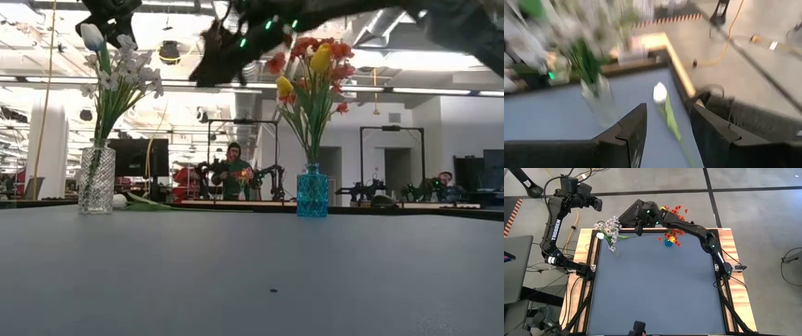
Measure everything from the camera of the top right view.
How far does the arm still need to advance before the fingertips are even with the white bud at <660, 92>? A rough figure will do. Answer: Projected onto the approach axis, the distance from the fingertips to the white bud at <660, 92> comes to 25 centimetres.
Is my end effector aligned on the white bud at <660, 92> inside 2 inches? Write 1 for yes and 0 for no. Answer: 0
